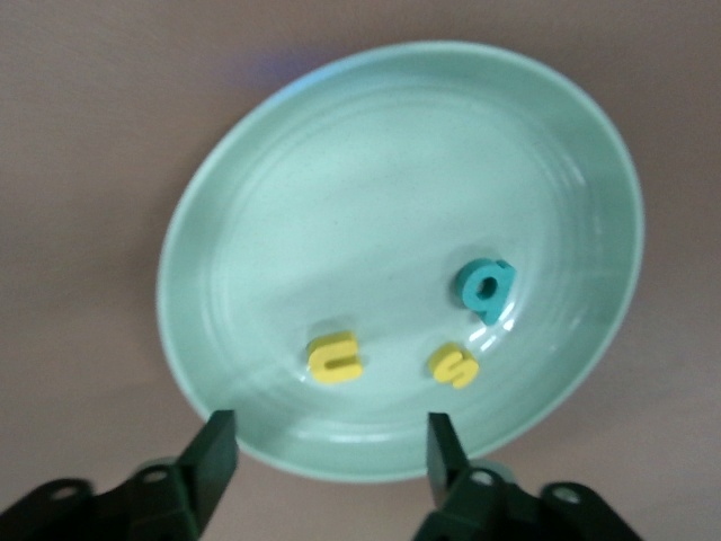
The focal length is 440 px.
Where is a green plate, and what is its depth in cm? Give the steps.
Location: (563, 147)
Endpoints: (162, 342), (638, 180)
Size in the image = √((638 − 162)² + (342 − 180)²) = 503 px
Real size ≈ 18.9 cm
Distance from the camera = focal length × real size ÷ size in the image = 440 × 18.9 ÷ 503 = 16.5 cm
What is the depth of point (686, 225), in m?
0.22
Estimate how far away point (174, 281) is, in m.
0.15
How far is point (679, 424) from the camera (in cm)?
29.4
